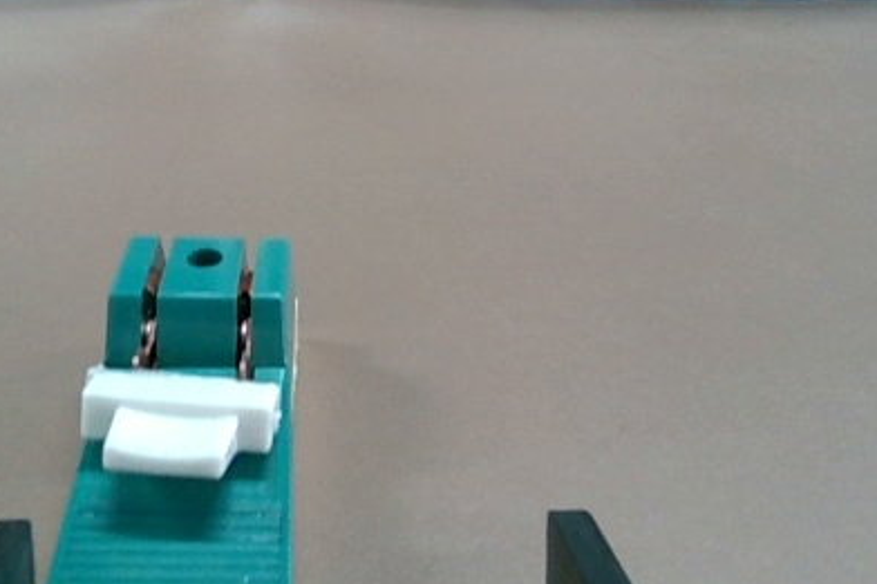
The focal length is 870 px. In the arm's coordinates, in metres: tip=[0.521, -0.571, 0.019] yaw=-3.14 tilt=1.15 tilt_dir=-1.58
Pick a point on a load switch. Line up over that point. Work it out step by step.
Load switch: pixel (177, 531)
Where the gripper would land: (297, 532)
Error right in the picture ~ -0.021 m
Error up in the picture ~ -0.003 m
Picture right, in the arm's axes = (cos(yaw), sin(yaw)) = (cos(-3.14), sin(-3.14)) = (-1.000, -0.002)
Picture up, in the arm's axes = (-sin(yaw), cos(yaw)) = (0.002, -1.000)
Move = error right * picture right + error up * picture up = -0.021 * (-1.000, -0.002) + (-0.003) * (0.002, -1.000) = (0.021, 0.003) m
Target = tip + move = (0.521, -0.571) + (0.021, 0.003) = (0.542, -0.568) m
Distance to move = sqrt(0.021**2 + 0.003**2) = 0.021 m
Lined up before moving (within 0.02 m)? 0.021 >= 0.02, so no
